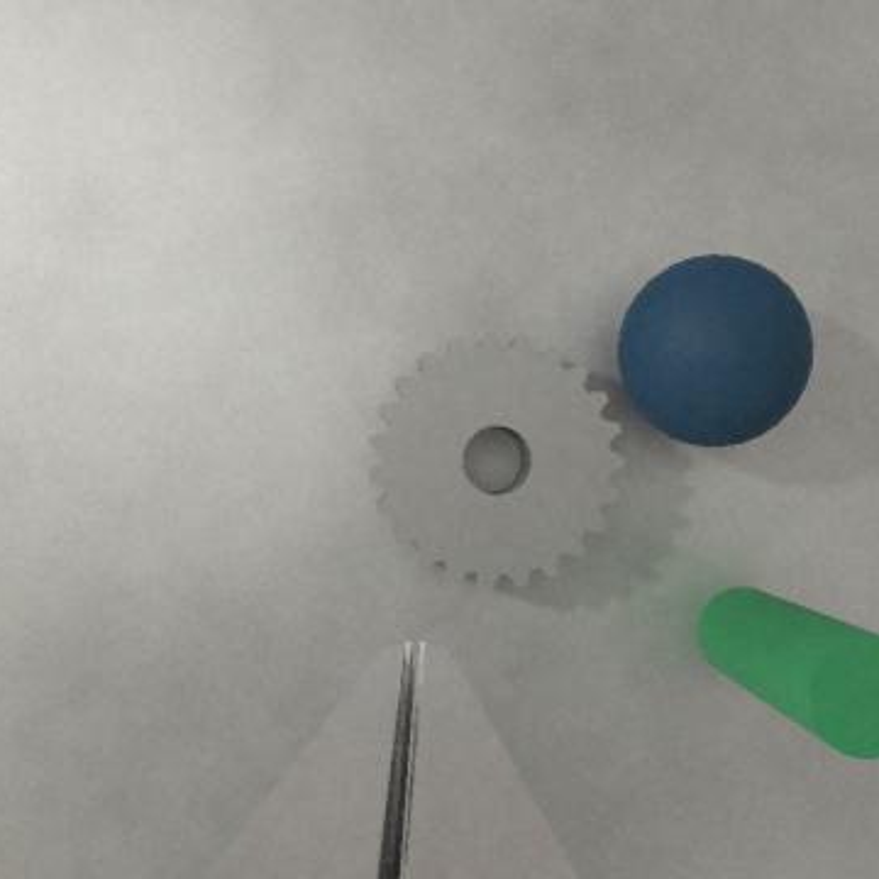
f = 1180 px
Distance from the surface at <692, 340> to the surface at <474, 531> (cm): 5.8
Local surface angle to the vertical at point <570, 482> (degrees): 90
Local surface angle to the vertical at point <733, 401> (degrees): 55
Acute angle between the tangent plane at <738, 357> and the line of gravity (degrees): 82
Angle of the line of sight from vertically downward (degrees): 3
